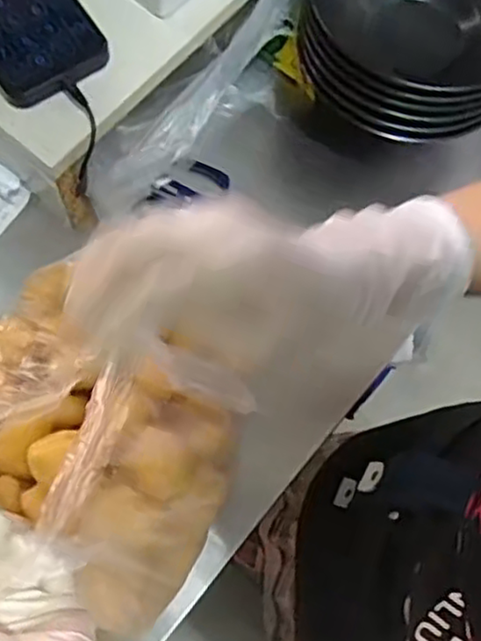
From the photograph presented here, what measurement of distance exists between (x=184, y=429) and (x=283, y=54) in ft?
1.277

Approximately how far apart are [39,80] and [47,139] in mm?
48

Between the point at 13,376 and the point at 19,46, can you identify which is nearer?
the point at 13,376

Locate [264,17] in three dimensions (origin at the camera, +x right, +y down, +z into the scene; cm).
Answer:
(1.9, -25.4, 57.7)

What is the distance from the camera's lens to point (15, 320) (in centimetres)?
48.6

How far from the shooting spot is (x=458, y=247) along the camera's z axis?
13.23 inches

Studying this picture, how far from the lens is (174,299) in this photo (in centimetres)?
26.7

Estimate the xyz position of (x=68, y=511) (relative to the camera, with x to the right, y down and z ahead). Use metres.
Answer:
(-0.086, 0.096, 0.334)

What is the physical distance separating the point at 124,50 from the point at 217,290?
33.7cm

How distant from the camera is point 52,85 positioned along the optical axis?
51.0 centimetres

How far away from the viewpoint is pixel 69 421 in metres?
0.445

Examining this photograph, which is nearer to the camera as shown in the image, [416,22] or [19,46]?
[19,46]

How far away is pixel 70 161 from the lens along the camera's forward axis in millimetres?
512

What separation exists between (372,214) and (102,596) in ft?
0.840

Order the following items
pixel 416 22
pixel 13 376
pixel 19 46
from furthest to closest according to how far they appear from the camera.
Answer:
pixel 416 22 > pixel 19 46 > pixel 13 376

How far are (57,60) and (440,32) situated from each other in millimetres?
320

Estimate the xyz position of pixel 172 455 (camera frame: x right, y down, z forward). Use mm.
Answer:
(-44, 87, 434)

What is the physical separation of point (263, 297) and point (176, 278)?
38 millimetres

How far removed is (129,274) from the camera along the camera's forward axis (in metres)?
0.263

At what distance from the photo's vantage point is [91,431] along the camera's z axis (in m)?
0.361

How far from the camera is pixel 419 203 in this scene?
36.0 centimetres

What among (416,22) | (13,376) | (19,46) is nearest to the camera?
(13,376)

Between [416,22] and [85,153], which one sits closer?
[85,153]
